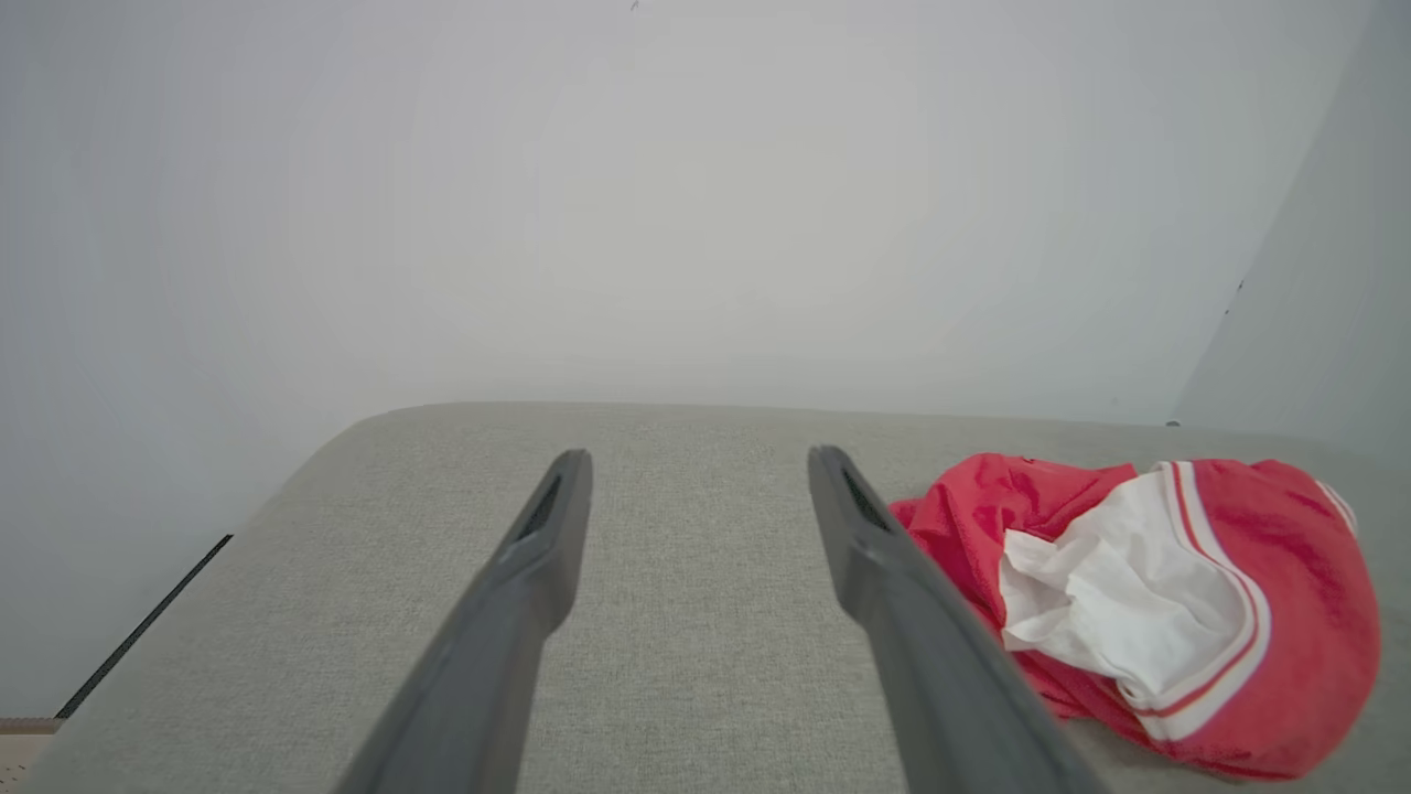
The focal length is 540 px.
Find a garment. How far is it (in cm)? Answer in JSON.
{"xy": [1169, 586], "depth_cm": 24.6}
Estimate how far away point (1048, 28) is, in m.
0.52
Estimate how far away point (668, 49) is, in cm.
50.6
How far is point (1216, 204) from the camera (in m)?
0.61
